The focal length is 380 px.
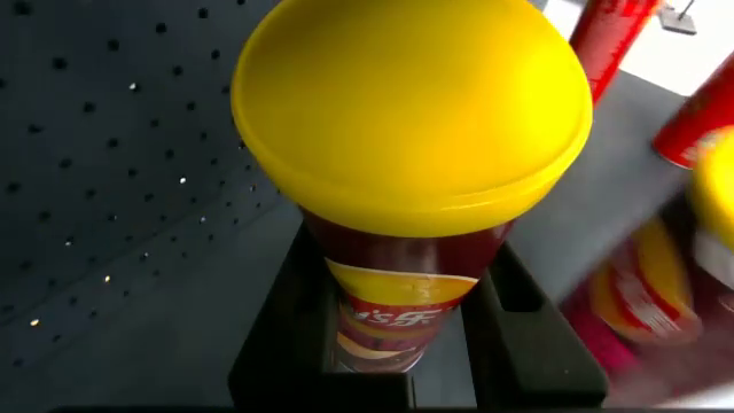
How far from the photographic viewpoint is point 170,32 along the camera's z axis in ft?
0.731

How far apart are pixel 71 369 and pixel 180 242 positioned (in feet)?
0.363

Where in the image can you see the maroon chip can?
(413, 103)

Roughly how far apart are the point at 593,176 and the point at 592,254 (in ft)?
0.345

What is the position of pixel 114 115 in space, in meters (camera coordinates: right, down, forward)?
(-0.154, -0.061, 0.223)

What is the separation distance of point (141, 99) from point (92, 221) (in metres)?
0.089

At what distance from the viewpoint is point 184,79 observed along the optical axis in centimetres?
24.3

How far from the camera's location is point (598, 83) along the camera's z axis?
41.3cm

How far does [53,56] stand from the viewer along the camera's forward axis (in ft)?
0.621

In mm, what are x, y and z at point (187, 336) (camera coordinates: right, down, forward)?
(-134, 90, 276)

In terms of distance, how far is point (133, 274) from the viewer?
0.285 metres

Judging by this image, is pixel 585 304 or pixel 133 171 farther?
pixel 133 171

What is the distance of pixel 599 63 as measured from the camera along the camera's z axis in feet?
1.306

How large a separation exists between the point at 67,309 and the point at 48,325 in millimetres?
15

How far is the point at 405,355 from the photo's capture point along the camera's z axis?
117mm

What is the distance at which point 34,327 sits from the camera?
252mm

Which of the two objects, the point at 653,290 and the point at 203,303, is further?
the point at 203,303

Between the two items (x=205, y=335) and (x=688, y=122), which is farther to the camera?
(x=688, y=122)
